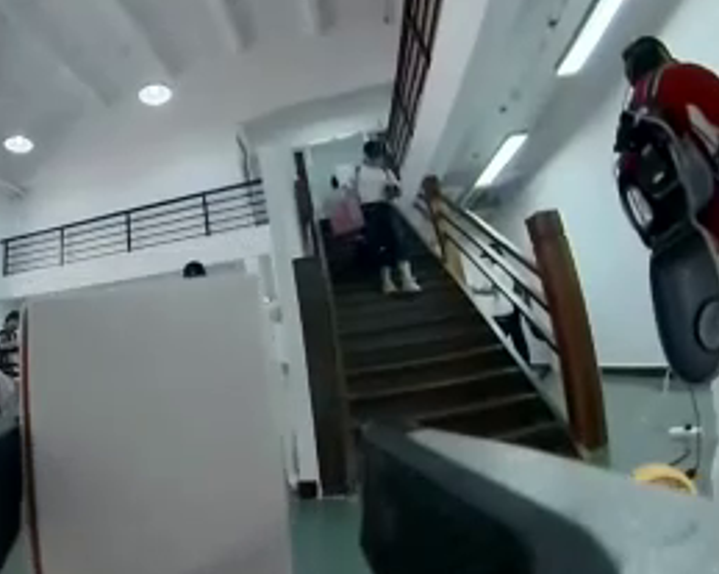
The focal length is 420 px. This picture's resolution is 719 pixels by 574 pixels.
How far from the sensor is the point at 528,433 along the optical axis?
255.1 centimetres

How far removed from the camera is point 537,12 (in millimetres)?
2701

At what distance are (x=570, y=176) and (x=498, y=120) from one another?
895 millimetres

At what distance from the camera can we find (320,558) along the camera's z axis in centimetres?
160.9

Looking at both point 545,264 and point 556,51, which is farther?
point 556,51

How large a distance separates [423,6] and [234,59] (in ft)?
16.267

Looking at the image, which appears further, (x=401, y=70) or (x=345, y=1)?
(x=345, y=1)

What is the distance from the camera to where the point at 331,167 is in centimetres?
759.8

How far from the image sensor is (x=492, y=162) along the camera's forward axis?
4.493 m

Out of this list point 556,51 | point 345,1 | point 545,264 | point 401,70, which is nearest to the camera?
point 545,264

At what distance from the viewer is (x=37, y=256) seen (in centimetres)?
647.1

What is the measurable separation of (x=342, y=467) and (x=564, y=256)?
1651 mm

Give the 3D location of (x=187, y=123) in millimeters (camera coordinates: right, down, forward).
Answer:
(-3065, -3076, 7001)

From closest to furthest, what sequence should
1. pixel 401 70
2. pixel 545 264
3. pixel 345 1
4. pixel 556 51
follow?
pixel 545 264 < pixel 556 51 < pixel 401 70 < pixel 345 1

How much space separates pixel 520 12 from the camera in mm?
2677

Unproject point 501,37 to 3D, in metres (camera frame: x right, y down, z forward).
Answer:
(1.008, -1.523, 2.556)

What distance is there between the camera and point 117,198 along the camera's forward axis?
6.792 m

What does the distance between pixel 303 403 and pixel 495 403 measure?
4.111 feet

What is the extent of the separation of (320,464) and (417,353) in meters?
1.395

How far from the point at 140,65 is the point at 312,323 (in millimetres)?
6714

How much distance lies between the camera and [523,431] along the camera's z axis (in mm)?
2609

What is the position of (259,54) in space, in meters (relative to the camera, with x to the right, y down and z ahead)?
(-1.627, -4.388, 7.075)
